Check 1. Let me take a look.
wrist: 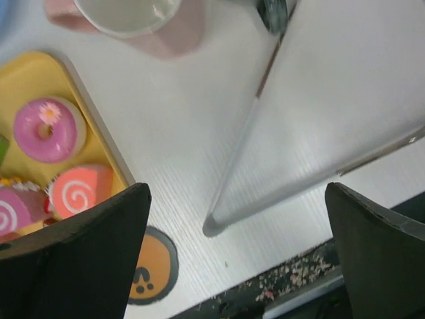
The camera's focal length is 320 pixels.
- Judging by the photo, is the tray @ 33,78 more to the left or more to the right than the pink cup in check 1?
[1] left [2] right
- [1] left
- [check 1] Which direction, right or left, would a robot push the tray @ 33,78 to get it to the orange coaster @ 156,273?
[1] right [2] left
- [1] right
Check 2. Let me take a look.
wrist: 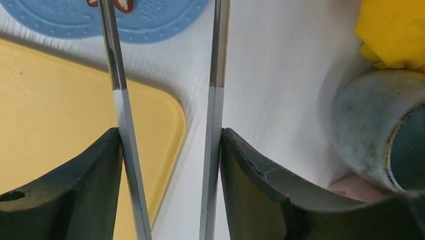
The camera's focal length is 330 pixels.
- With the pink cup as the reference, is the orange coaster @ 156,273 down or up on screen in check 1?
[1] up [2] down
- [2] down
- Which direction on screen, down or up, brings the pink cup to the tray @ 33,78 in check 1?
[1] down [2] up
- [1] down
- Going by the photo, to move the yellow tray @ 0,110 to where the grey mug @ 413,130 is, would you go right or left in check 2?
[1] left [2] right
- [2] right
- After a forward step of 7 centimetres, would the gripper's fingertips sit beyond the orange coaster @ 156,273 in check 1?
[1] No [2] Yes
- [2] Yes
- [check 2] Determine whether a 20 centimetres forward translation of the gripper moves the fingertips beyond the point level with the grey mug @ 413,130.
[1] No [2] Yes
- [2] Yes
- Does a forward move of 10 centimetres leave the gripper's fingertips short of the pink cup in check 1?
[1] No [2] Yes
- [2] Yes
